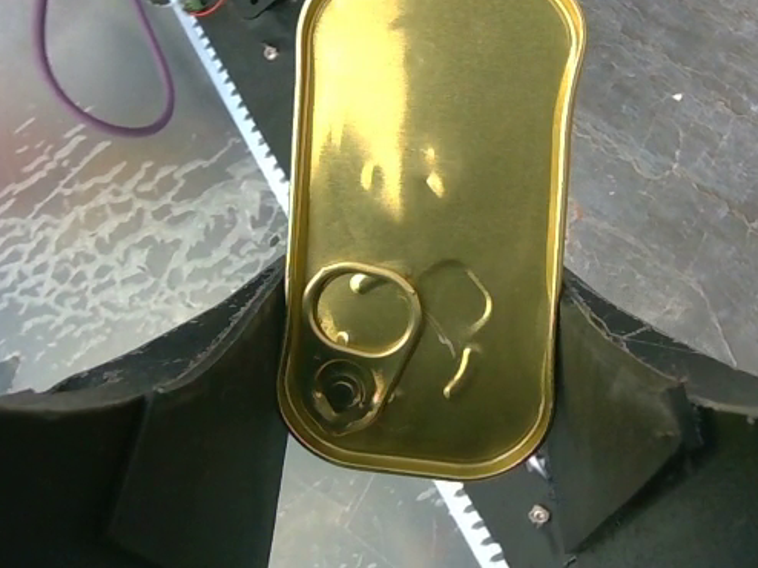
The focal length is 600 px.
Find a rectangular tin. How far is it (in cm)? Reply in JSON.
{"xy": [439, 59], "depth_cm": 11.5}
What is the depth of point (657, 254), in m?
0.348
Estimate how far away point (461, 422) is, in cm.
11.5
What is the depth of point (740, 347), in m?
0.333
